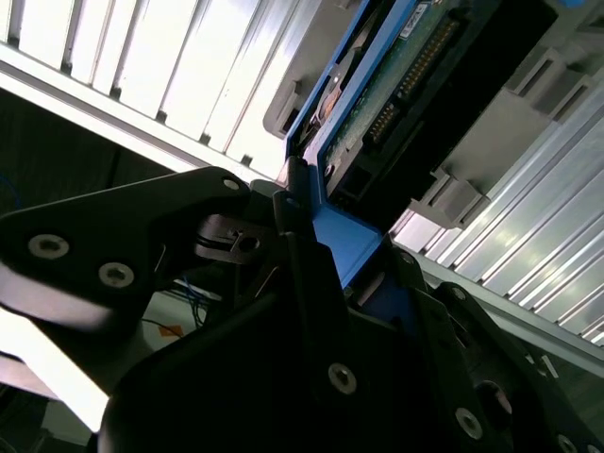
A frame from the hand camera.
1. Note to self: check how much farther pixel (109, 37) is from the camera than pixel (278, 247).
roughly 7.4 inches
2. I need to know which of pixel (532, 387) and pixel (545, 122) is farther from the camera.
pixel (545, 122)
3. Work out how far pixel (395, 43) is from the camera's viewpoint.
roughly 5.2 inches
4. Guess how far pixel (558, 331) is from the lens.
roughly 17.2 inches
5. What's the range from the camera to pixel (463, 23)?
roughly 3.9 inches
